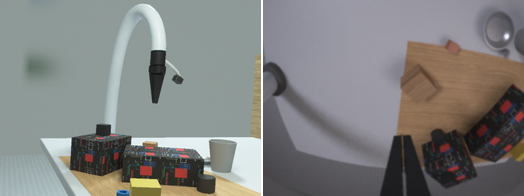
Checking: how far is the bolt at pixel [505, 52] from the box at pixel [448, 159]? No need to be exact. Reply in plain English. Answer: distance from the bolt at pixel [505, 52] to the box at pixel [448, 159] is roughly 11 inches
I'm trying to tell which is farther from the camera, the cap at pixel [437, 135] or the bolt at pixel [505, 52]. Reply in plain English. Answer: Between the cap at pixel [437, 135] and the bolt at pixel [505, 52], the more distant from the lens is the cap.
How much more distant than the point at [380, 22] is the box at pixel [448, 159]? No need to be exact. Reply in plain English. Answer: The box at pixel [448, 159] is farther from the camera than the point at [380, 22] by 3 inches.
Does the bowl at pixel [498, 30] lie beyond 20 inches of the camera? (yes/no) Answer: No
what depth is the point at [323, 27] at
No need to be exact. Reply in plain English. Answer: The range from the camera to the point at [323, 27] is 9 inches.
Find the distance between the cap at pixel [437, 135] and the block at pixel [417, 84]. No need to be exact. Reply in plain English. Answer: Straight-line distance, the cap at pixel [437, 135] to the block at pixel [417, 84]: 7 inches.
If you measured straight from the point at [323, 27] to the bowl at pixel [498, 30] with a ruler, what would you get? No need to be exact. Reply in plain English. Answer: The vector from the point at [323, 27] to the bowl at pixel [498, 30] has a length of 14 inches.
